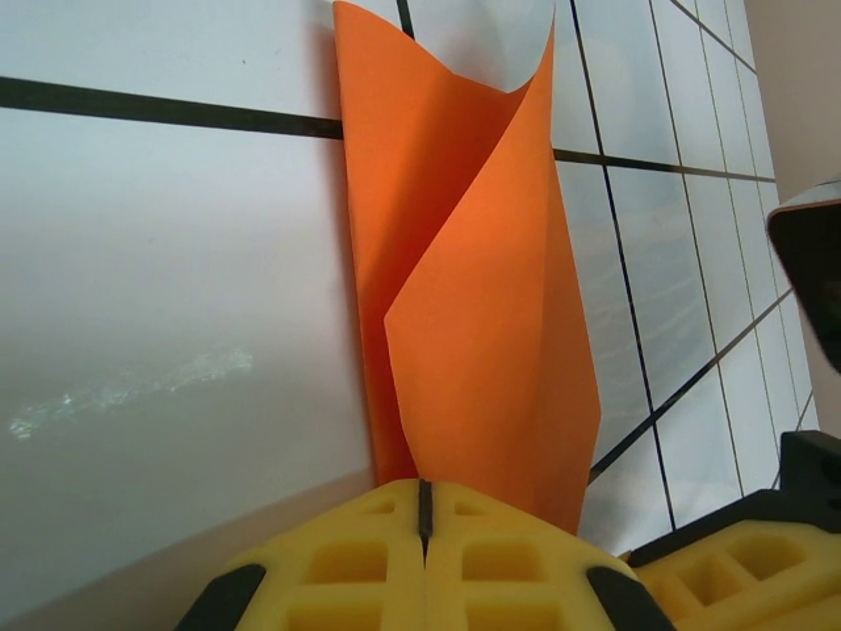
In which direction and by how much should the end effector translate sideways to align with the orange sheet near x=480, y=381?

Right: 1.2 centimeters

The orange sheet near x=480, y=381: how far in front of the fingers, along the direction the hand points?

About 2.7 centimeters

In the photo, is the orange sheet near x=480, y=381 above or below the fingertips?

Above

